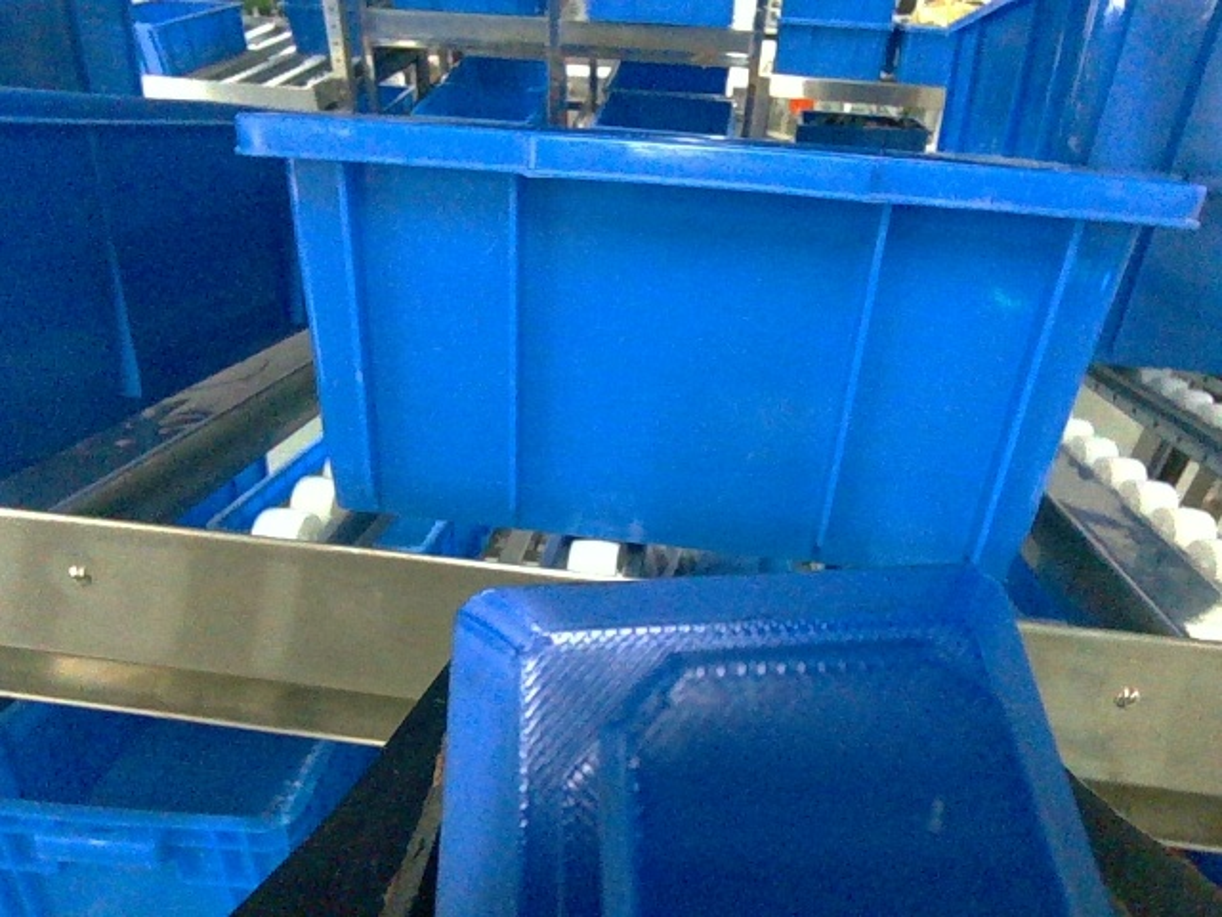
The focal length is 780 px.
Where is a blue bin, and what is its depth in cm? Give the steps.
Pixel: (638, 367)
Edge pixels: (310, 309), (1081, 377)
Size in pixels = √((1081 − 310)² + (377 − 309)²) = 774 px
Physical size ≈ 30.2 cm
Depth = focal length × physical size ÷ size in pixels = 780 × 30.2 ÷ 774 = 30.4 cm
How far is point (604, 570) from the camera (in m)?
0.35
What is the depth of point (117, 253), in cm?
43.4
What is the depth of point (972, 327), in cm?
28.7
